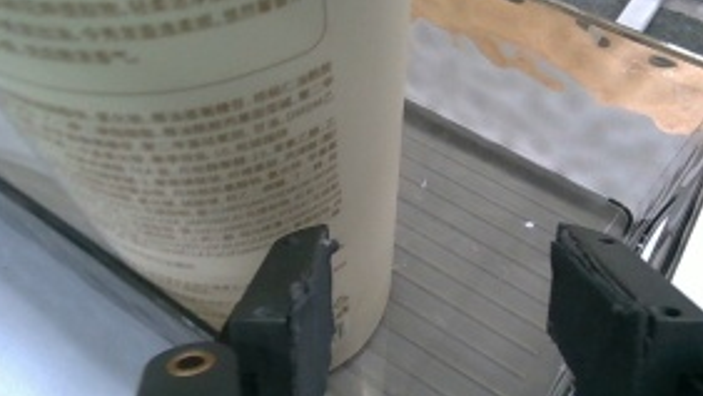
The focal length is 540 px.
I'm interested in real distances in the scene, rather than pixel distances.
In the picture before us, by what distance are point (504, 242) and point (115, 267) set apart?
0.474 feet

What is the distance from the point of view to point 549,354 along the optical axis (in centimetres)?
18.6

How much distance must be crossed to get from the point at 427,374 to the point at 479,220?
69mm

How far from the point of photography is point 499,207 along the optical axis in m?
0.223

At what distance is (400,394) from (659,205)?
0.367ft

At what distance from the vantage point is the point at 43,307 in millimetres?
206

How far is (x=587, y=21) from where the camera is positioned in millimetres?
180

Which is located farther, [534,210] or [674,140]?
[534,210]

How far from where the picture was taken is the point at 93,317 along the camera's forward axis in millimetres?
203

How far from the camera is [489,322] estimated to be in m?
0.194

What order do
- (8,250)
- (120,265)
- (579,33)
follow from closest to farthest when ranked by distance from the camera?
1. (120,265)
2. (579,33)
3. (8,250)

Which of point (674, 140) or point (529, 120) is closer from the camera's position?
point (674, 140)

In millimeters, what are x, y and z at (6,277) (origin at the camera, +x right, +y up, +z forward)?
(-131, -31, 214)

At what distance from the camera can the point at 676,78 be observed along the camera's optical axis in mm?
175

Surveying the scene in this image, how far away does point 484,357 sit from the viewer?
0.612 feet

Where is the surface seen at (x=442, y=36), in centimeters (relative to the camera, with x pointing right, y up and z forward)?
(3.7, 6.5, 22.2)

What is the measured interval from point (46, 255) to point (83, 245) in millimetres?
106

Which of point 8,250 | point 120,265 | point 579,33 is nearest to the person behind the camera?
point 120,265

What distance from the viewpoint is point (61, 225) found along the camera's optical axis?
0.132 metres

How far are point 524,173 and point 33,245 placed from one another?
20.3cm

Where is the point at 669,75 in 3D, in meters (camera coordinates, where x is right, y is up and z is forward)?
(0.107, 0.041, 0.176)

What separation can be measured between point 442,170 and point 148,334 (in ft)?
0.438

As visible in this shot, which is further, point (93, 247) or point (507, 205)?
point (507, 205)
